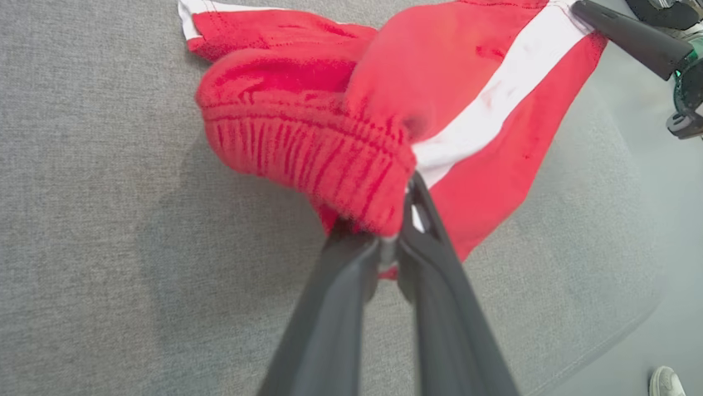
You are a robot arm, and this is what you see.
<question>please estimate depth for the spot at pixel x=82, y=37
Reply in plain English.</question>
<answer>Looks like 0.193 m.</answer>
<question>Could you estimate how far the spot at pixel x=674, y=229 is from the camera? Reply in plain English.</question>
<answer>Estimated at 1.437 m.</answer>
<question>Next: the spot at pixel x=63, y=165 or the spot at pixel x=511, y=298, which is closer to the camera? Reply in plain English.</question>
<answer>The spot at pixel x=63, y=165 sits closer.</answer>
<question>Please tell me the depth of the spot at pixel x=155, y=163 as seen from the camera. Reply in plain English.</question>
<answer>Estimated at 0.194 m.</answer>
